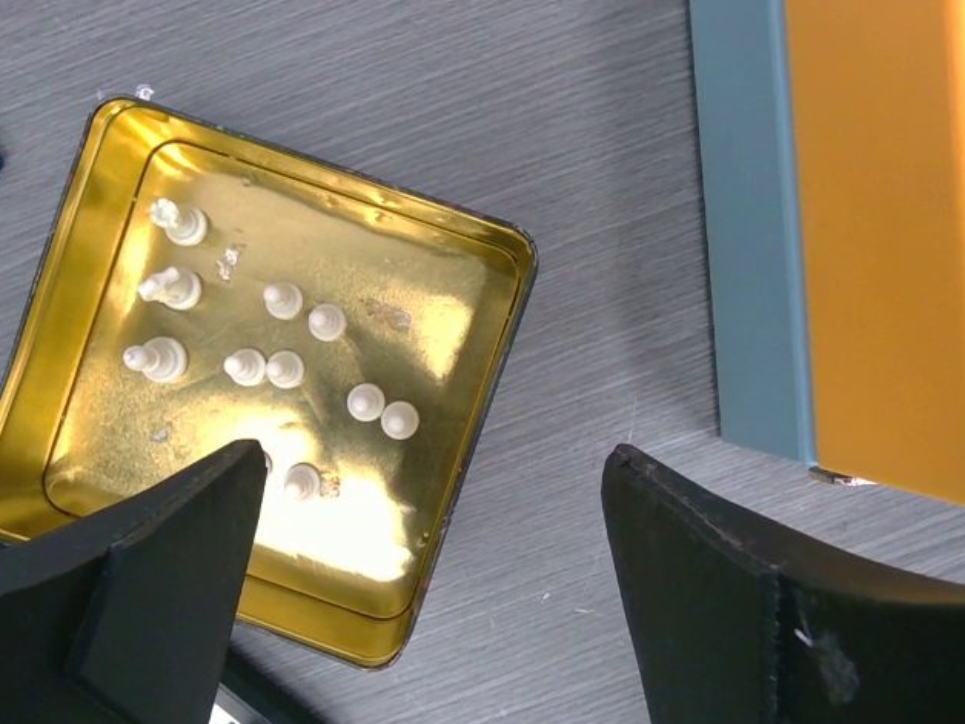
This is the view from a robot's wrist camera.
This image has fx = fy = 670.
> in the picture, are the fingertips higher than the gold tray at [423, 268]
no
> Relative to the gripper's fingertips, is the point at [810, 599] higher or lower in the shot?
lower
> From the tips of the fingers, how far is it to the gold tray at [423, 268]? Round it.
15 centimetres
